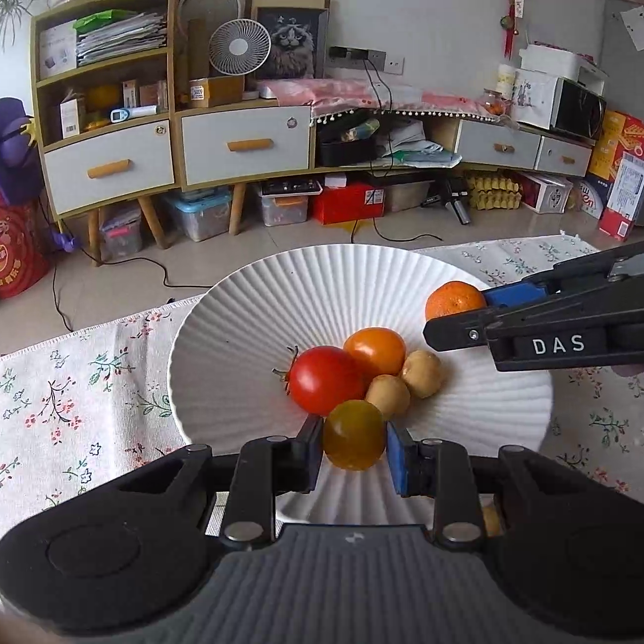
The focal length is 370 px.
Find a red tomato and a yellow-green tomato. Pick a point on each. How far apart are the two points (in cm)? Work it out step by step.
Red tomato: pixel (324, 376), depth ~ 17.9 cm
Yellow-green tomato: pixel (354, 432), depth ~ 14.4 cm
Offset in the image plane ~ 2.4 cm
Depth offset = 17.9 - 14.4 = 3.5 cm
Straight-line distance = sqrt(offset in the image plane**2 + depth offset**2) = sqrt(2.4**2 + 3.5**2) = 4.2 cm
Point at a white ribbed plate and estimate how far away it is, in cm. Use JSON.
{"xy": [313, 296], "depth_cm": 24.5}
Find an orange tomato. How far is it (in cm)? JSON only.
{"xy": [377, 347], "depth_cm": 20.1}
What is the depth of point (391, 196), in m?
1.174
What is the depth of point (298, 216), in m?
1.092
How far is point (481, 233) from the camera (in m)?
1.195
